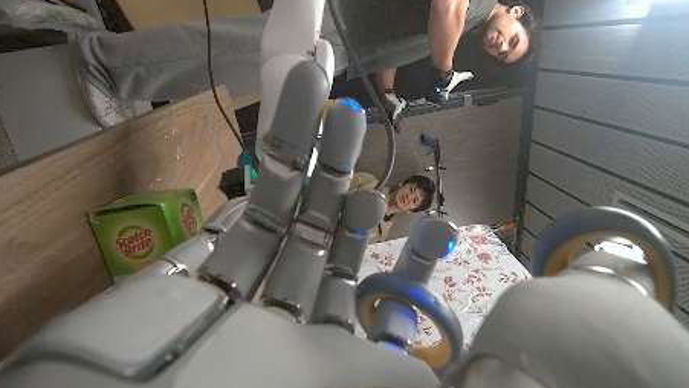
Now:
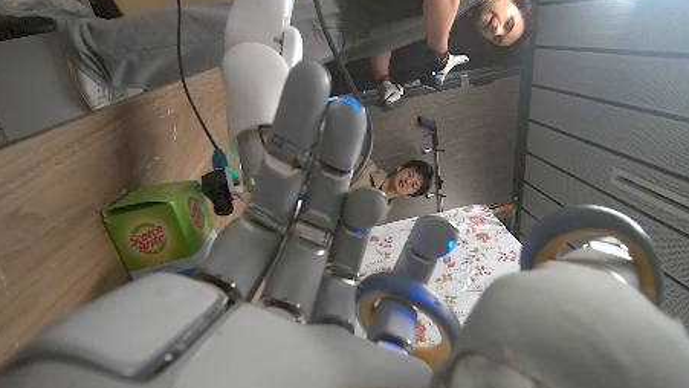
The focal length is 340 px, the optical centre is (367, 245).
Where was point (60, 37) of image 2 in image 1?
[70, 49]
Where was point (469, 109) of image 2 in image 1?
[472, 128]
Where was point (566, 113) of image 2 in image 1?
[568, 135]
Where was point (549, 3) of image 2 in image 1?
[552, 28]
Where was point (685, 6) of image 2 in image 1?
[686, 36]
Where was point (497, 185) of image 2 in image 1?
[498, 204]
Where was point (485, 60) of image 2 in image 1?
[488, 80]
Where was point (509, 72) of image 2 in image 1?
[512, 93]
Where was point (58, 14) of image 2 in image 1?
[70, 27]
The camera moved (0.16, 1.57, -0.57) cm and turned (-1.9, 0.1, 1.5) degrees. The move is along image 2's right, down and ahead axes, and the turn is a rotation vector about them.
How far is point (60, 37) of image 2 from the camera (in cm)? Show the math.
Same point in image 1: (70, 49)
Lens distortion: small, but non-square pixels can throw off triangulation
Depth: about 109.8 cm
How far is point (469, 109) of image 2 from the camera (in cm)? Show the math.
Same point in image 1: (472, 128)
Lens distortion: small, but non-square pixels can throw off triangulation
Depth: about 219.2 cm
